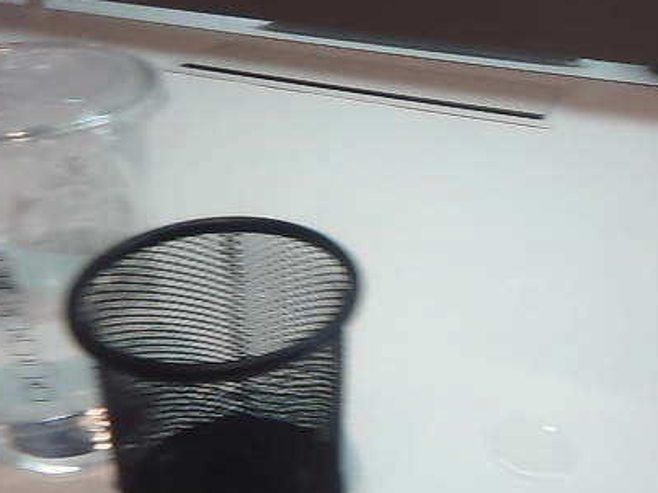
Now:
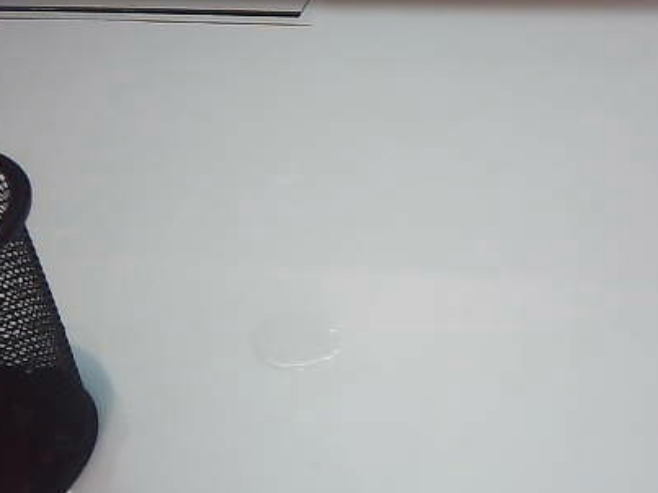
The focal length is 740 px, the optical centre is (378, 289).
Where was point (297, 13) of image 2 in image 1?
[542, 116]
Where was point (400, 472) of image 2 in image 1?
out of view
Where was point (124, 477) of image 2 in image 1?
out of view
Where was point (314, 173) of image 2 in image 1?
[554, 281]
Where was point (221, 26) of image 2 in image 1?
[468, 121]
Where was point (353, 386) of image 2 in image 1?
out of view
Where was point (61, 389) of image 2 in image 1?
[331, 456]
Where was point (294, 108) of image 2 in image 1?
[536, 211]
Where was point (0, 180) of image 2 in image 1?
[327, 264]
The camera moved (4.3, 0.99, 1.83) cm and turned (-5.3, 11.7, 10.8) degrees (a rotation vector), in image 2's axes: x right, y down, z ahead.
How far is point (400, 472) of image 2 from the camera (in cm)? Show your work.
Match in image 1: out of view, so can't triangulate
Estimated depth ~ 25.4 cm
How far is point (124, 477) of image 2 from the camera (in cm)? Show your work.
Match in image 1: out of view, so can't triangulate
Estimated depth ~ 25.5 cm
